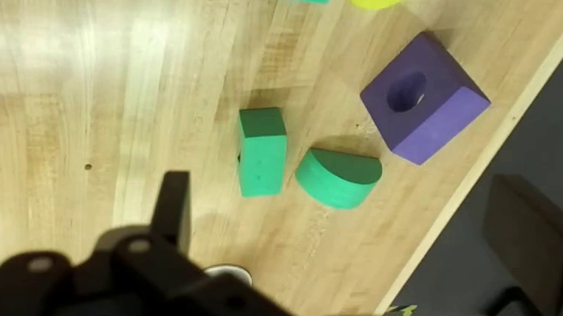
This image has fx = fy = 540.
Query: What does the small green block near (261, 160) measure lengthwise? Answer in centimetres. Return JSON.
Result: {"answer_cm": 8.0}
